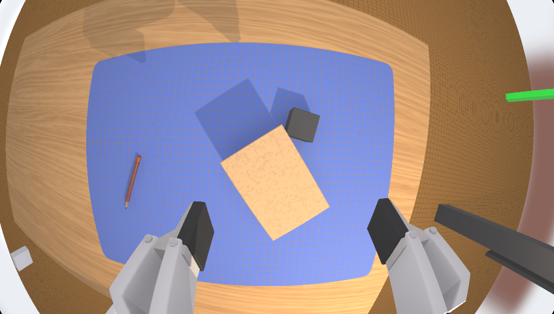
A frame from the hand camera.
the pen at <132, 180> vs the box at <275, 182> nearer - the box
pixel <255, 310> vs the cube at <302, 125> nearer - the cube at <302, 125>
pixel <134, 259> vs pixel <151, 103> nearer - pixel <134, 259>
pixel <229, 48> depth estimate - 10.7 in
